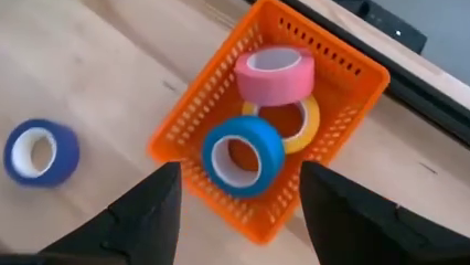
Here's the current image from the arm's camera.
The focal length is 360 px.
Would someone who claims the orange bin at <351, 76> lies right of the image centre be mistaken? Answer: no
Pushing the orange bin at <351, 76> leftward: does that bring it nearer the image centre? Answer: yes
